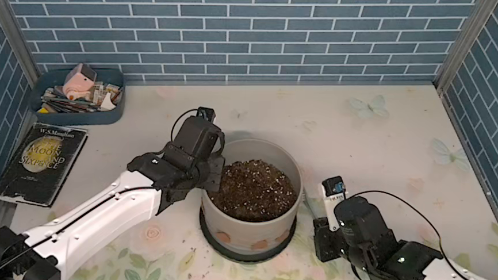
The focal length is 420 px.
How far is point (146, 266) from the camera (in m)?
0.894
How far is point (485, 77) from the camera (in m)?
1.082
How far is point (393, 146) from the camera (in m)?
1.112
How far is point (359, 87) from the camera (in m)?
1.279
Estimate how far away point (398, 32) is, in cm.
114.0
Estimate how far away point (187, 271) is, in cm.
88.6
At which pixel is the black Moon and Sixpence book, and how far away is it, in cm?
(37, 171), 102.5 cm
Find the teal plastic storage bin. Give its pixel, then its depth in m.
(106, 104), 1.114 m
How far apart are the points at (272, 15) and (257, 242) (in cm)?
57.2
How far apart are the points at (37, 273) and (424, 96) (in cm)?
112.7
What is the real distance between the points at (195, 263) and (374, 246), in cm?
40.1
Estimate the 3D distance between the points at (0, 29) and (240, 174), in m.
0.719
